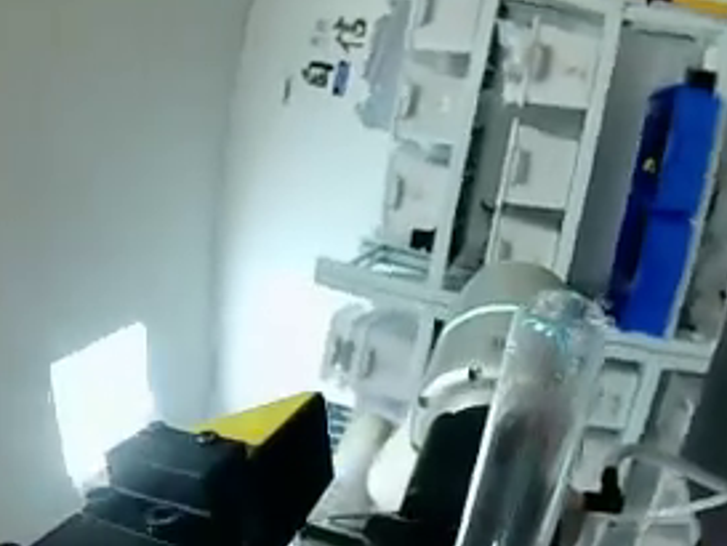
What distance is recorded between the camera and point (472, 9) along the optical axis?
170.4 cm

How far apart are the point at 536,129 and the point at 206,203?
1.664 m

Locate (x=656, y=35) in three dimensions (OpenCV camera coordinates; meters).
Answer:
(1.170, -0.982, 1.934)

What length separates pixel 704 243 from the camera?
1877 mm

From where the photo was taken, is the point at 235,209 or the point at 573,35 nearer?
the point at 573,35

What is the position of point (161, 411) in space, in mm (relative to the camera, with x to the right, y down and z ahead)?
(-1083, 716, 2741)

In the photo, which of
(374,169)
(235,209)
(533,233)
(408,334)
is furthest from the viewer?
(235,209)

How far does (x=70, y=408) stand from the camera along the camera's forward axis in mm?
2041

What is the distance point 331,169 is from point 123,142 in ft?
3.180

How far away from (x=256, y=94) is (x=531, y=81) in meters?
1.454

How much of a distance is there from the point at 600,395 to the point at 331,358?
1061 millimetres

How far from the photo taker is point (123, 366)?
7.704ft

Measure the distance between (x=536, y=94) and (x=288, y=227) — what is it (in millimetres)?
1432

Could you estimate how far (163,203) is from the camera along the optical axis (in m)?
2.433

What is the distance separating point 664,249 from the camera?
5.310 ft

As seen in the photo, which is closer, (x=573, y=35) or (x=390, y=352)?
(x=573, y=35)

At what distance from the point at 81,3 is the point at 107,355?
1.364 m

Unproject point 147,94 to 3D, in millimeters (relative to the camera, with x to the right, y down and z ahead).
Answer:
(-923, -676, 2115)

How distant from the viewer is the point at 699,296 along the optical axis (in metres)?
1.923

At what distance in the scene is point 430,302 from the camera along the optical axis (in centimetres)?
199.3

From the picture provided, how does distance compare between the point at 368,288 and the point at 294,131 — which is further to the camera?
the point at 294,131

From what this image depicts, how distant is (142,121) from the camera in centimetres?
213.4

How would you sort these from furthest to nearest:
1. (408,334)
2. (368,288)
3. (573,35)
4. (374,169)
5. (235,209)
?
1. (235,209)
2. (374,169)
3. (408,334)
4. (368,288)
5. (573,35)
